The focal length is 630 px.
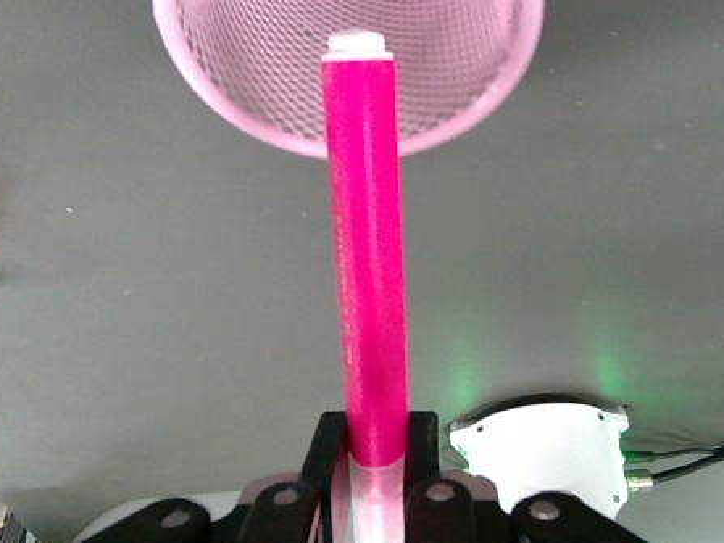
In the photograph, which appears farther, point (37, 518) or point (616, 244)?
point (37, 518)

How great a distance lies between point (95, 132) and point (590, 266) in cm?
30.5

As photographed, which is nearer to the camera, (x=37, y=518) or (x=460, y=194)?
(x=460, y=194)

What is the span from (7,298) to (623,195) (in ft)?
1.315

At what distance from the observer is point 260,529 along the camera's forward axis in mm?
112

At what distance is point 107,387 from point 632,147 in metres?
0.469

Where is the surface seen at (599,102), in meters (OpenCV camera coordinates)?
(0.114, -0.081, 0.287)

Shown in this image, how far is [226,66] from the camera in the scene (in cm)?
16.9

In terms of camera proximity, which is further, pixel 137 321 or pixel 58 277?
pixel 137 321

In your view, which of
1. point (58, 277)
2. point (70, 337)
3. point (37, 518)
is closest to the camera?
point (58, 277)

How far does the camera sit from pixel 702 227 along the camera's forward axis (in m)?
0.373

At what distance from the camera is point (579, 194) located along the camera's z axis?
13.62 inches

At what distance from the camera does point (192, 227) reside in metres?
0.373

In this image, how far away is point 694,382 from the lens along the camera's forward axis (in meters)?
0.584

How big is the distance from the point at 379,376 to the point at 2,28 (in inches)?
8.83

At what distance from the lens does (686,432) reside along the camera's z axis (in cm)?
71.3

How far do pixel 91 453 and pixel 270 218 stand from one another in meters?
0.487

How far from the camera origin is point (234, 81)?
0.559 ft

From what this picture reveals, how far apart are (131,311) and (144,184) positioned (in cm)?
14.5

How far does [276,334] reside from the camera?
1.593ft

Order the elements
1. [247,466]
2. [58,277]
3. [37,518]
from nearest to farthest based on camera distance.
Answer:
[58,277]
[247,466]
[37,518]

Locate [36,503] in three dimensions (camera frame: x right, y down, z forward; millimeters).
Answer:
(-434, 310, 894)

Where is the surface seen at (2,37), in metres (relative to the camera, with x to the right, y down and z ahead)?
(-0.146, -0.096, 0.262)
